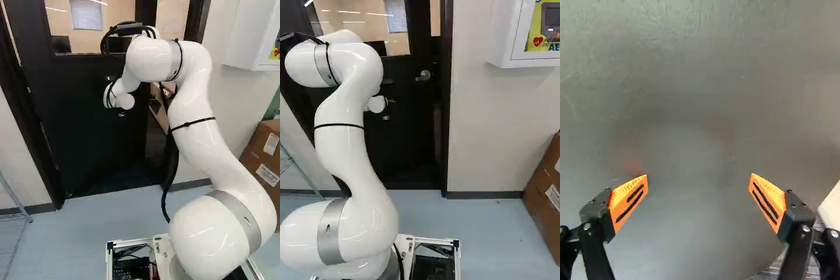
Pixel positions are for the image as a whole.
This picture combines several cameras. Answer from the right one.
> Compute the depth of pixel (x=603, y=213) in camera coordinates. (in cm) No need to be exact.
10 cm
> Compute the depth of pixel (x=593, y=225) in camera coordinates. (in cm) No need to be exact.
10 cm
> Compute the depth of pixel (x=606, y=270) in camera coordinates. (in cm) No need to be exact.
7 cm
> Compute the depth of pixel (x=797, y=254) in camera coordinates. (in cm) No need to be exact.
8 cm
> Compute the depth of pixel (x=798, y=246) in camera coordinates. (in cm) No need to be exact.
9 cm
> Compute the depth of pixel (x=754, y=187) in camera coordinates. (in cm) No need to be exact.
17 cm
